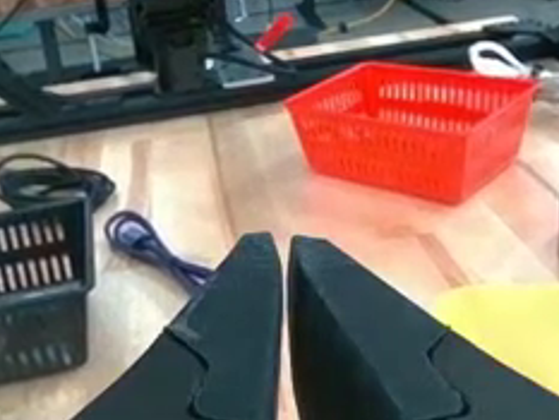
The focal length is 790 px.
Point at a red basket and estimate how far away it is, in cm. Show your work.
Pixel: (409, 130)
Endpoints: (292, 116), (520, 145)
Apparent span = √((520 − 292)² + (145 − 116)²) = 230 px
Real span ≈ 16.2 cm
Depth = focal length × real span ÷ apparent span = 790 × 16.2 ÷ 230 = 55.6 cm
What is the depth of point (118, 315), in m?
0.45
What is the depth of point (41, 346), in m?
0.39
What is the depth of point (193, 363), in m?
0.07
